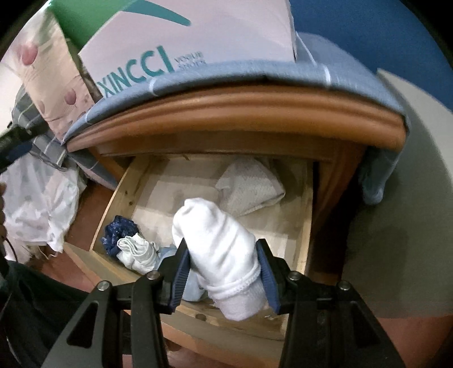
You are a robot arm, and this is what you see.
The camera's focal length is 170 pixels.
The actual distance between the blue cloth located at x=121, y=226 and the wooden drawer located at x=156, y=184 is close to 139 millimeters.
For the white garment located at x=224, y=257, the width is 45 millimeters.
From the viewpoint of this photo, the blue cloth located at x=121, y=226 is 278 millimeters away.
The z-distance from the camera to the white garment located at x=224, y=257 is 99 millimeters.
